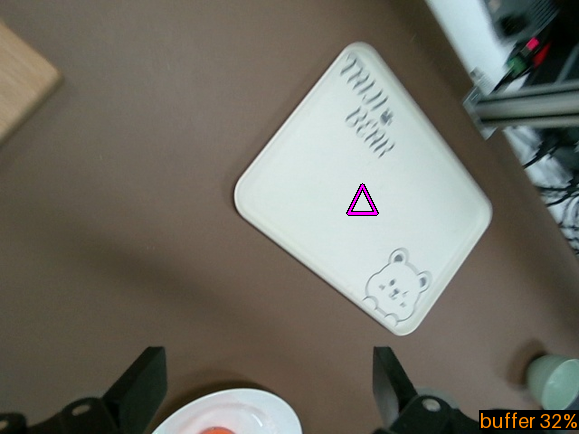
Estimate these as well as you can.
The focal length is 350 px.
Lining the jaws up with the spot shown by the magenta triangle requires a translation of 10.8 centimetres right and 6.3 centimetres up.
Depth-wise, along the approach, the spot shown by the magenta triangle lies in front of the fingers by 33.6 centimetres.
